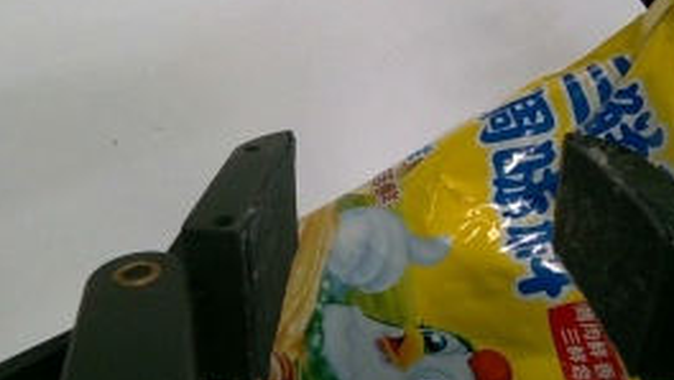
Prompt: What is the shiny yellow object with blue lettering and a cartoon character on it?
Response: It is a packaged product in a printed plastic wrapper.

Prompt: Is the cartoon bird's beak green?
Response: No, the cartoon bird's beak is orange-yellow.

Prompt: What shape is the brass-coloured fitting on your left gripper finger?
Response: It is a round ring.

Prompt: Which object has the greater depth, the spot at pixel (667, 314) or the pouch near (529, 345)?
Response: pouch near (529, 345)

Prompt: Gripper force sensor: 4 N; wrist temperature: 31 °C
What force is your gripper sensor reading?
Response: Your gripper force sensor is reading 4 N.

